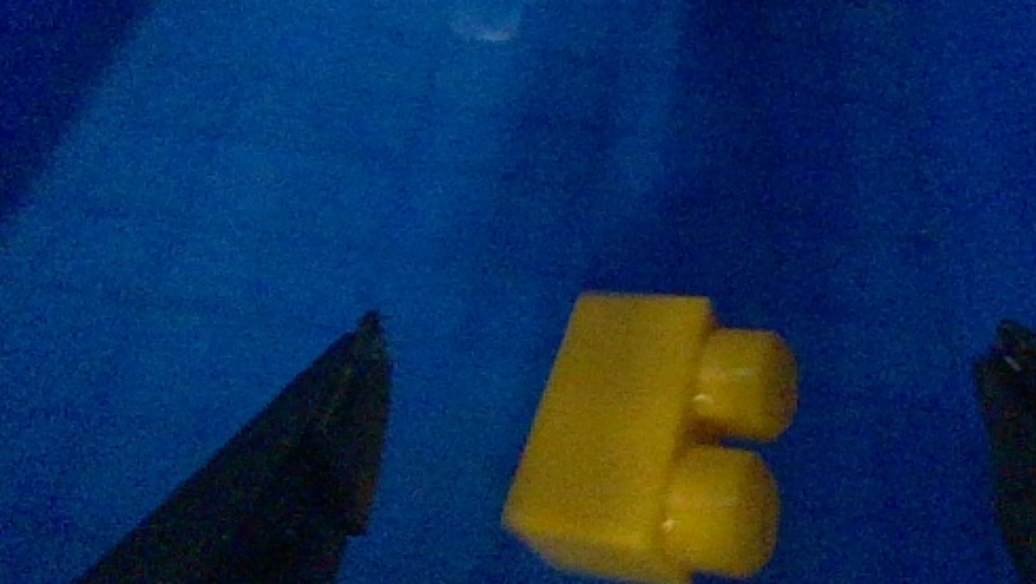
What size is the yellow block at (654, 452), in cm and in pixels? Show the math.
Real size: about 7.0 cm
Edges: (627, 583), (687, 297)
Apparent size = sqrt((687 - 627)^2 + (583 - 297)^2) = 292 px
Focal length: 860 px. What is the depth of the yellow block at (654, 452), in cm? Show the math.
Distance = focal length * real size / apparent size = 860 * 7.0 / 292 = 20.6 cm
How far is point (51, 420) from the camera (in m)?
0.226
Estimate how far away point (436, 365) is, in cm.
24.3
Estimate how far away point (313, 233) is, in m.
0.266
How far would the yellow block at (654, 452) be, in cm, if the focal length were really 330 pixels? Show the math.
Distance = focal length * real size / apparent size = 330 * 7.0 / 292 = 7.9 cm
